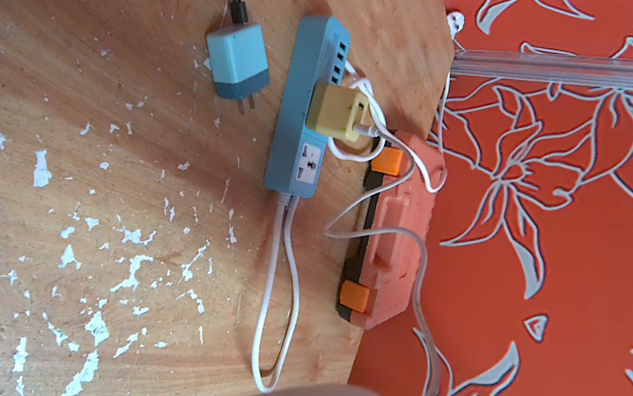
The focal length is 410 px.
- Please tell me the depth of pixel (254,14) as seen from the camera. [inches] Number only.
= 13.3
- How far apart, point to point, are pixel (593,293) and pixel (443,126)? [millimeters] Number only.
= 396
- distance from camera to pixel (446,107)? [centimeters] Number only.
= 92.1
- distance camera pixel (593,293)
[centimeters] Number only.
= 71.0
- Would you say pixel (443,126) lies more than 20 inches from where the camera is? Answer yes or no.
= Yes.
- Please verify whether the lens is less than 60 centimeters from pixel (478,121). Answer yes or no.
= No.
